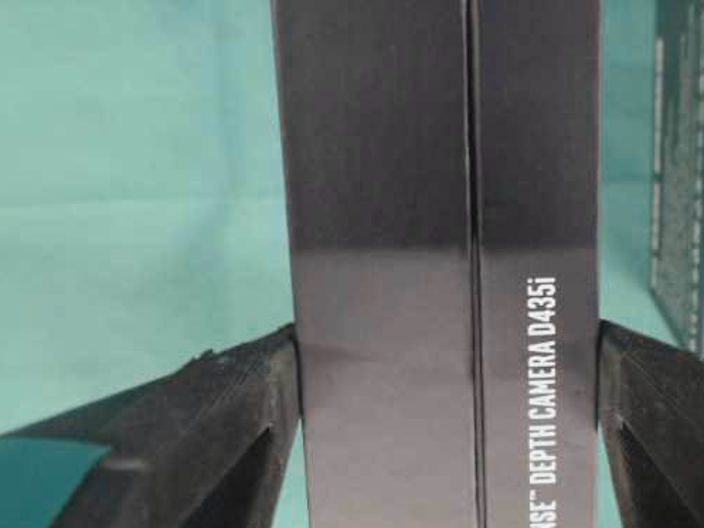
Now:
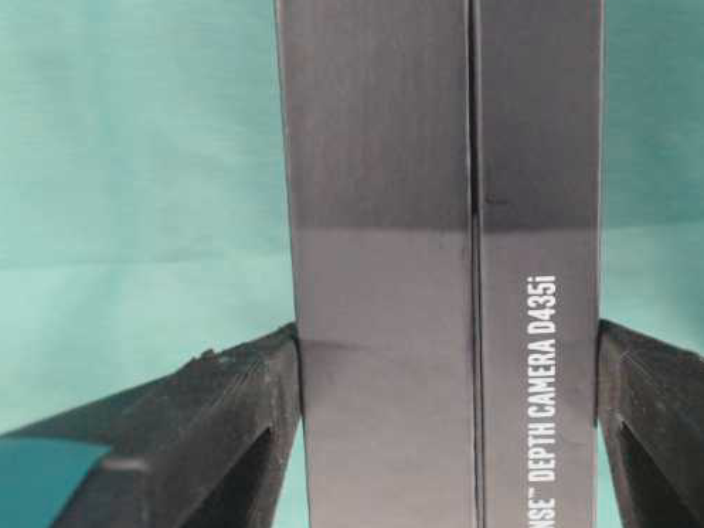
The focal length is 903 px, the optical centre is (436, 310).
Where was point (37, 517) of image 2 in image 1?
on the gripper
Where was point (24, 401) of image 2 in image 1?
[149, 293]
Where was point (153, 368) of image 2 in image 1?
[237, 274]
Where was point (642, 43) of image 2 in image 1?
hidden
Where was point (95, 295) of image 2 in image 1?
[202, 219]
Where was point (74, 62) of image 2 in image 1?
[198, 61]
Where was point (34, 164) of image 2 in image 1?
[168, 128]
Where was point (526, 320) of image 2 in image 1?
moved
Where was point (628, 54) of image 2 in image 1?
hidden
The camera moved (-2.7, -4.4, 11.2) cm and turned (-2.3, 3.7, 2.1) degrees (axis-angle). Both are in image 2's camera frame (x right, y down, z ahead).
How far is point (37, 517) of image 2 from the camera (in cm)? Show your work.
In image 1: it moves with the camera, so can't triangulate
Depth: about 8.4 cm
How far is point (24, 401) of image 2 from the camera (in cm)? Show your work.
In image 1: (149, 293)
Lens distortion: small
Corrected for the turn = (149, 293) rotated by (2.3, -3.7, -2.1) degrees = (82, 268)
Shift in y = 268 - 401 = -133 px
Pixels from centre = 268 - 310 = -42 px
Depth = (focal length * move down - pixels from centre * move ahead) / shift = (903 * (-4.4) - (-42) * 11.2) / (-133) = (-3973.2 - (-470.4)) / (-133) = -3502.8 / (-133) = 26.3 cm
